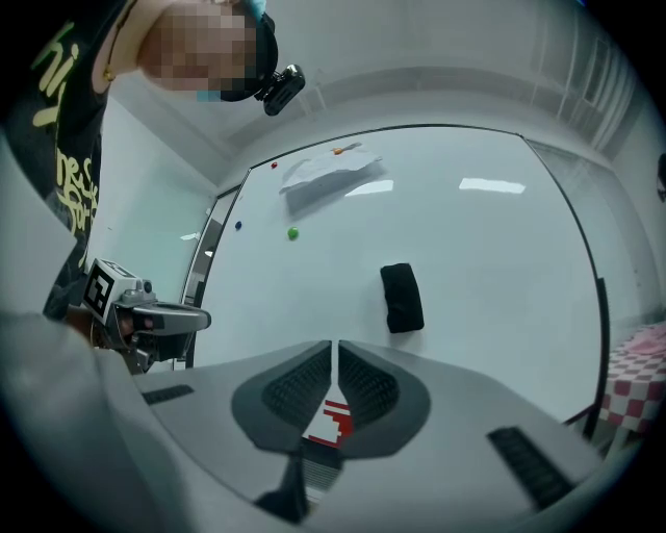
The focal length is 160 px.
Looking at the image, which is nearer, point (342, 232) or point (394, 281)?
point (394, 281)

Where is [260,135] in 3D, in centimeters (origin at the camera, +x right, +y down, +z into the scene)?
(-109.3, -201.6, 190.2)

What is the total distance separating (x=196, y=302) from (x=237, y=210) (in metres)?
0.374

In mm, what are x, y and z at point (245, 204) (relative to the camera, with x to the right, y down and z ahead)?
(-334, -237, 542)

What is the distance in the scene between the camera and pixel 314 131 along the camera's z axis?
4.739 feet

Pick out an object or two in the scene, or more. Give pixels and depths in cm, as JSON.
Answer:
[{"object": "eraser", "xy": [402, 297], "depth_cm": 23.2}]

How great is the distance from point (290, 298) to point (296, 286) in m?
0.028

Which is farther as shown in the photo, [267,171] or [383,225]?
[267,171]

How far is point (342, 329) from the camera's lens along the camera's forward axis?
282 millimetres

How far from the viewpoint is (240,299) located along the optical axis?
38.7cm

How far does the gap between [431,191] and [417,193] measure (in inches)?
1.37

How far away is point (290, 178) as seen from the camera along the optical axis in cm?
47.7

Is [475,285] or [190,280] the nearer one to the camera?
[475,285]

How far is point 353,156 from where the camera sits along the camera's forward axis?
16.94 inches

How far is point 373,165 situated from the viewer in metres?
0.402

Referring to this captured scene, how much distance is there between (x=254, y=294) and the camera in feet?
1.239

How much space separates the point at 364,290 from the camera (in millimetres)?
295

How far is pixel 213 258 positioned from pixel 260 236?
230 millimetres
